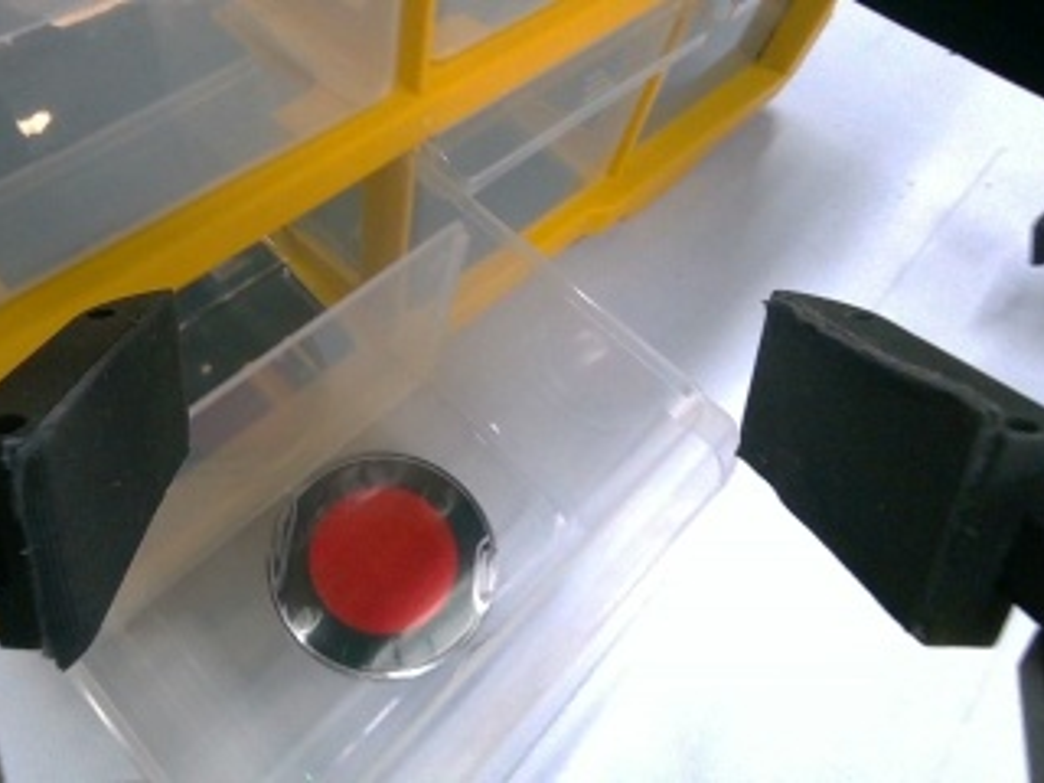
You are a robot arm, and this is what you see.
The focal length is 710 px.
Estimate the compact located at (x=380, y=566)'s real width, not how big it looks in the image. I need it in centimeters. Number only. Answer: 6.1
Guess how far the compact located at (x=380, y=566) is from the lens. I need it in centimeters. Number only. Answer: 19.4
